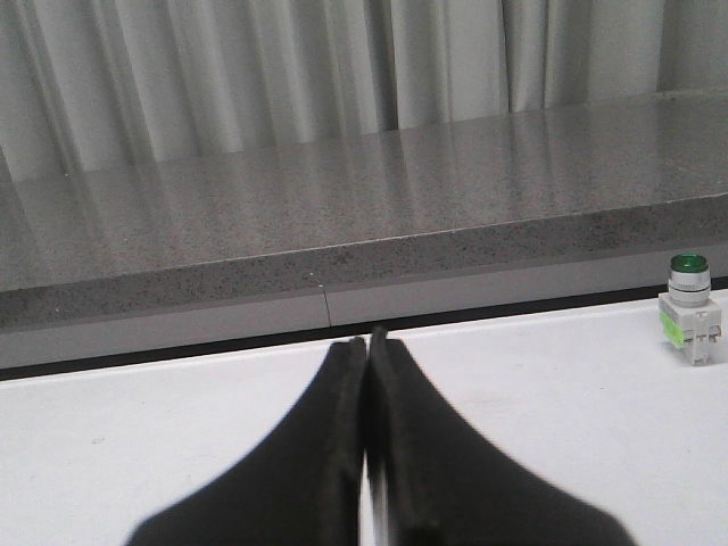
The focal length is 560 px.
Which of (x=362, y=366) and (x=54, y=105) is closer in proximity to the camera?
(x=362, y=366)

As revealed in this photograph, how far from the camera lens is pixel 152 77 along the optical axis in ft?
3.498

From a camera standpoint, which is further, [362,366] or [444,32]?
[444,32]

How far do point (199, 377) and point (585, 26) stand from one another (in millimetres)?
973

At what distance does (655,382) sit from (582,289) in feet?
0.439

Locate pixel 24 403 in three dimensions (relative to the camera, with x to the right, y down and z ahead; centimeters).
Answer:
(-31.4, 14.4, 51.9)

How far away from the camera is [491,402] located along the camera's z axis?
425 mm

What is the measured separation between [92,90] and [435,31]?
66.7 centimetres

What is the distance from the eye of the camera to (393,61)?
107.1 cm

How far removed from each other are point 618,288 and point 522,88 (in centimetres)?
64.4

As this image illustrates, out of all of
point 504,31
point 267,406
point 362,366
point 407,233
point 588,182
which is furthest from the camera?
point 504,31

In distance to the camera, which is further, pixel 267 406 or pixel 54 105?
pixel 54 105

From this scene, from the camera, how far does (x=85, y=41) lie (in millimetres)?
1054

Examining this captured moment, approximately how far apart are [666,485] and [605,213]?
0.241m

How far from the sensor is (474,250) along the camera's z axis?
0.515 metres

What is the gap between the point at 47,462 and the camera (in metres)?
0.435

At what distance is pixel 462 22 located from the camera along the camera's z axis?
1035mm

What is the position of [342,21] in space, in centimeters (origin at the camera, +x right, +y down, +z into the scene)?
(-4.1, -42.5, 105.2)

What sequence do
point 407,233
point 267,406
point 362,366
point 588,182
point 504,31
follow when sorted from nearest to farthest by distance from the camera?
point 362,366 → point 267,406 → point 407,233 → point 588,182 → point 504,31

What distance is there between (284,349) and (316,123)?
26.17 inches

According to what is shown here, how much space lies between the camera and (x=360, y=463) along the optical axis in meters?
0.092

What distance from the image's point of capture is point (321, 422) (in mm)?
85

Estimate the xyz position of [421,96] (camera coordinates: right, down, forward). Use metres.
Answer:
(0.111, -0.299, 1.102)
